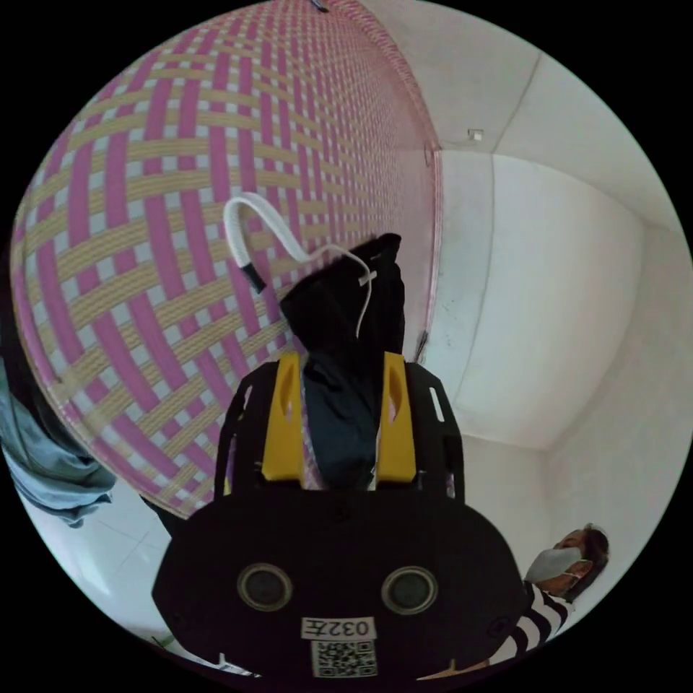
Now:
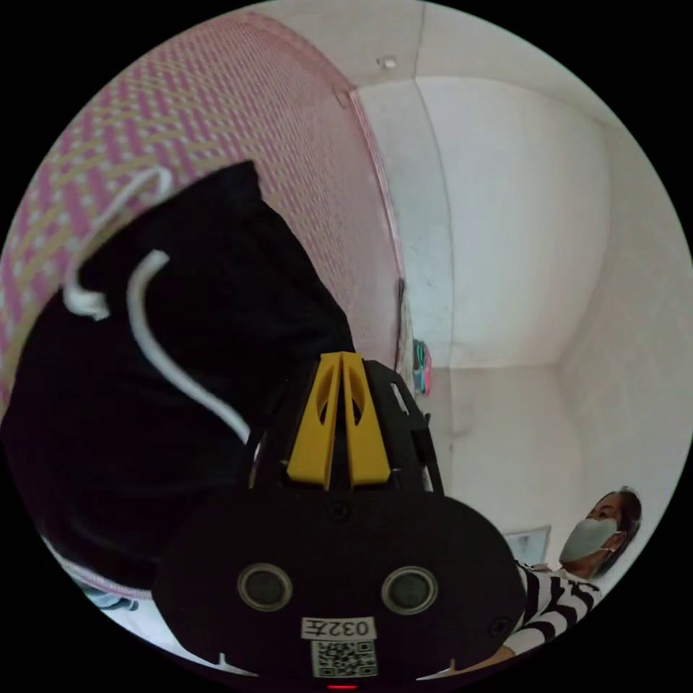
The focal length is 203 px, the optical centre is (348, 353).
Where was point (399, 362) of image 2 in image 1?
hidden
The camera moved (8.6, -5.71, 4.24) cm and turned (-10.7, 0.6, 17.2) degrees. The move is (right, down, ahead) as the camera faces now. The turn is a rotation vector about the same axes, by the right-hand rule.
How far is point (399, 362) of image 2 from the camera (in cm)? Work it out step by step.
Match in image 1: hidden, so can't triangulate
Depth ≈ 117.5 cm
